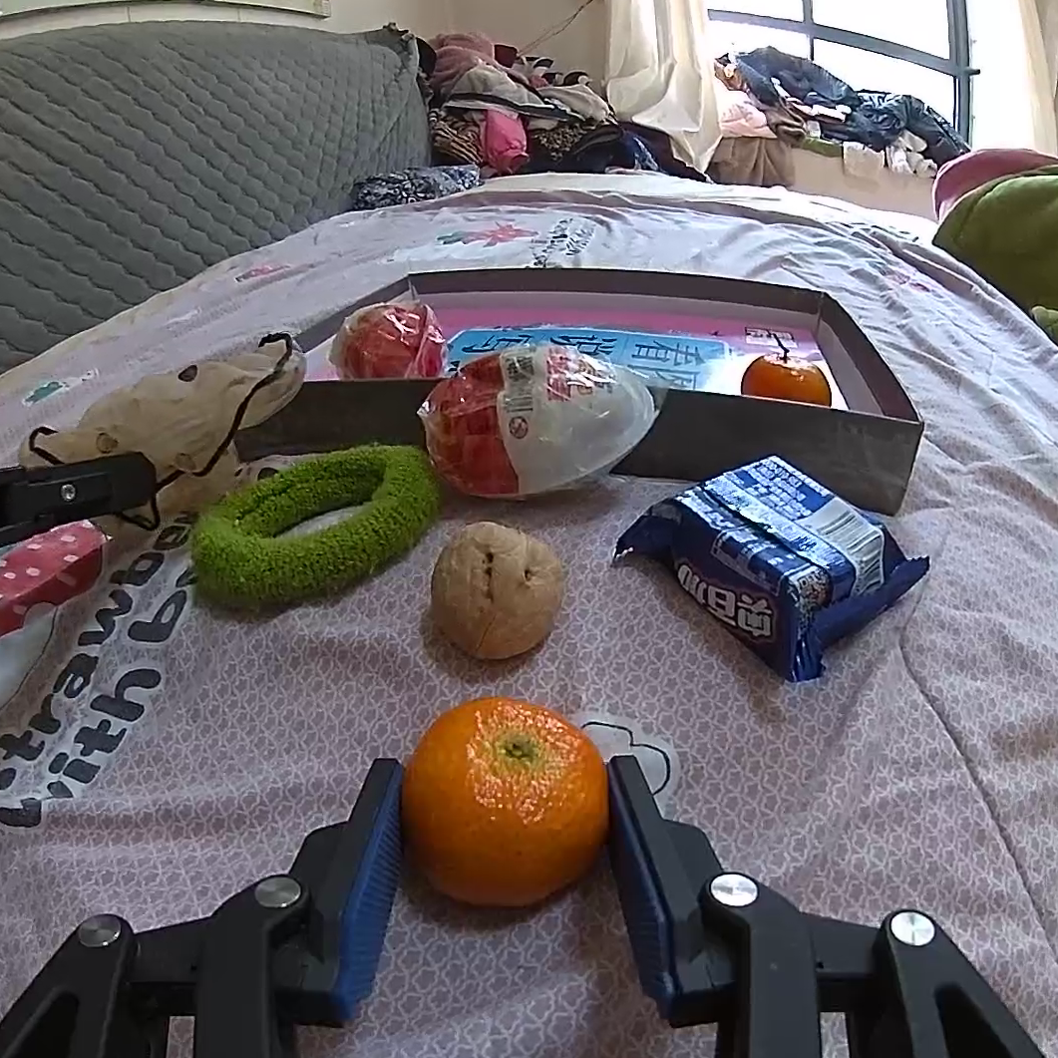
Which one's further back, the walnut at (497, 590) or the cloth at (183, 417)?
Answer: The cloth.
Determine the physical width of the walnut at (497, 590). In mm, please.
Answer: Around 32 millimeters.
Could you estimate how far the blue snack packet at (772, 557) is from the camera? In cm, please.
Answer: Around 13.8 centimeters.
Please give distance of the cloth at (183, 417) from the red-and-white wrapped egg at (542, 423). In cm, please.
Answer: Around 11.4 centimeters.
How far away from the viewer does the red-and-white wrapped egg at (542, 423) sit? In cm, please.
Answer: Around 16.9 centimeters.
